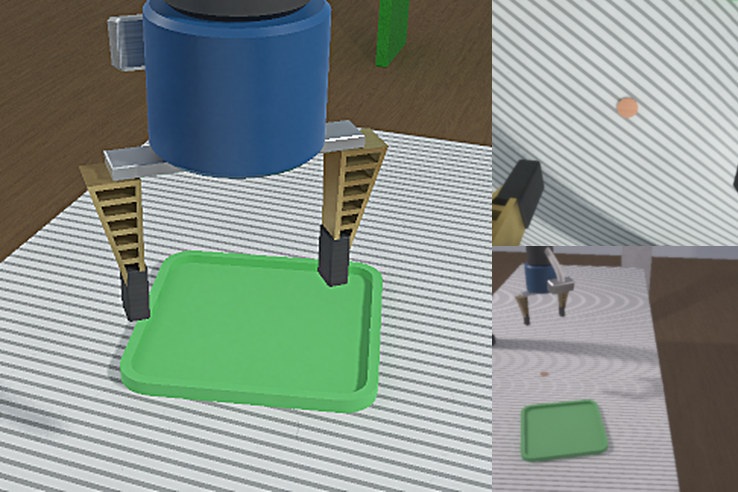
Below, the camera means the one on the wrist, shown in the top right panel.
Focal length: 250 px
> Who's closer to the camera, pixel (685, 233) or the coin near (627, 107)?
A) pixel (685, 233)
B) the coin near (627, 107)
B)
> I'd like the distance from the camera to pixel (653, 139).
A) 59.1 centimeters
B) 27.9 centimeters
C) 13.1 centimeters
B)
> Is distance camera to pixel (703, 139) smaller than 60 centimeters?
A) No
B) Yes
B)
